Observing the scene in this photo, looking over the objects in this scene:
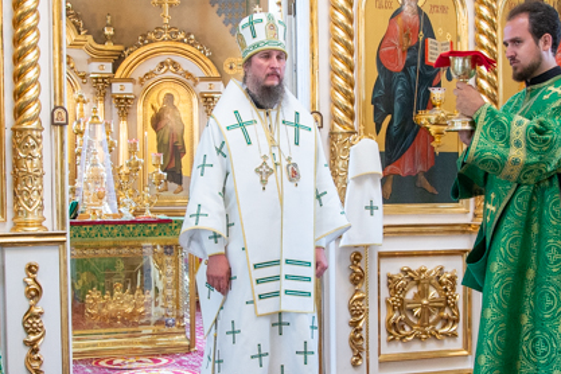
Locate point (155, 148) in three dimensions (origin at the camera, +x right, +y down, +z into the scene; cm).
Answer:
(-161, -49, 1253)

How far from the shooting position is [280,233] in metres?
5.10

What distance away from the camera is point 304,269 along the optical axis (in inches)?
202

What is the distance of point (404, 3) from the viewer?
7069mm

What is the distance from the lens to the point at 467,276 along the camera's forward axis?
4483 mm

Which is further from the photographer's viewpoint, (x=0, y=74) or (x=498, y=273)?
(x=0, y=74)

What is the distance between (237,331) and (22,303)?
5.52 feet

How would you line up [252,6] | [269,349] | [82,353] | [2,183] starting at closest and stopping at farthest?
1. [269,349]
2. [2,183]
3. [82,353]
4. [252,6]

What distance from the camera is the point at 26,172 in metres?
6.00

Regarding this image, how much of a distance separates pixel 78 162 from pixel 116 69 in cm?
190

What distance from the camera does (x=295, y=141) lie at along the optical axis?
5.26 m

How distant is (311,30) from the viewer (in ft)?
22.2

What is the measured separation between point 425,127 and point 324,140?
701 mm

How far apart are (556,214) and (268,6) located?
9.10 m

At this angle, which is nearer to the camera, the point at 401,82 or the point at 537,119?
the point at 537,119

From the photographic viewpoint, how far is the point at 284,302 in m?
5.05

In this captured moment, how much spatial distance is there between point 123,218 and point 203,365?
13.3ft

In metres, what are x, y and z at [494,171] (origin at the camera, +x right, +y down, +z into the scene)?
(0.87, -0.06, 4.00)

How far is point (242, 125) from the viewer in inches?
203

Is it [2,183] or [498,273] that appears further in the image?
[2,183]

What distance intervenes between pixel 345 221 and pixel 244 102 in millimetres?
847

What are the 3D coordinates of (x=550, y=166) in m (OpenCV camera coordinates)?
(1.11, -0.08, 4.01)

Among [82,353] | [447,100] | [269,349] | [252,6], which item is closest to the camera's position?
[269,349]
